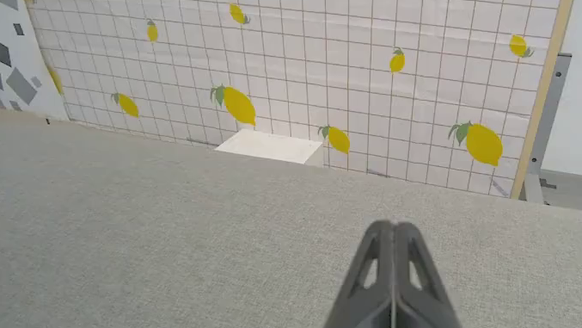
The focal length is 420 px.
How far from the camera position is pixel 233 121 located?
1134 mm

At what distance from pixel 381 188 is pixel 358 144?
0.573 meters

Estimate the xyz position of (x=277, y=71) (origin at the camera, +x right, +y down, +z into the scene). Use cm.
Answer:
(-2.6, -20.9, 101.1)

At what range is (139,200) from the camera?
0.437 meters

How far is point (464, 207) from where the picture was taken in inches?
15.83

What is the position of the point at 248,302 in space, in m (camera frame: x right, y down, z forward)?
(-0.029, 0.098, 0.306)

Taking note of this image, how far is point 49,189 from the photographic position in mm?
463

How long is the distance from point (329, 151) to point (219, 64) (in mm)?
328

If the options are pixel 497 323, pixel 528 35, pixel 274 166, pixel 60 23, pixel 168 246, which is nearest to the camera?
pixel 497 323

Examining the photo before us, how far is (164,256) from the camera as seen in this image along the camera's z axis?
1.177 ft

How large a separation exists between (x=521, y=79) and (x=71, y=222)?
76.8 centimetres

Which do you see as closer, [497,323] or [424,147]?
[497,323]

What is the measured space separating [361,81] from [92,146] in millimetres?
557

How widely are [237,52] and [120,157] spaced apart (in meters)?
0.567

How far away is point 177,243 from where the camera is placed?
0.372m

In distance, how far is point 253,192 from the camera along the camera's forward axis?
17.28 inches

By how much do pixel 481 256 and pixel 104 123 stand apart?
1229 millimetres

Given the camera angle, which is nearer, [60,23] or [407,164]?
[407,164]

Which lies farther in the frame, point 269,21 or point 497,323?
point 269,21

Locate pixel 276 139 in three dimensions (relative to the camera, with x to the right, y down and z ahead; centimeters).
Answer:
(-3.1, -5.8, 107.4)

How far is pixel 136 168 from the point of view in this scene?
49.9 cm

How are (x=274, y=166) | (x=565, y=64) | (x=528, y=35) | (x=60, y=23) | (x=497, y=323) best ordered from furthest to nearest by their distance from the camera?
1. (x=60, y=23)
2. (x=565, y=64)
3. (x=528, y=35)
4. (x=274, y=166)
5. (x=497, y=323)

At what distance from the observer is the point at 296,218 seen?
0.394 meters
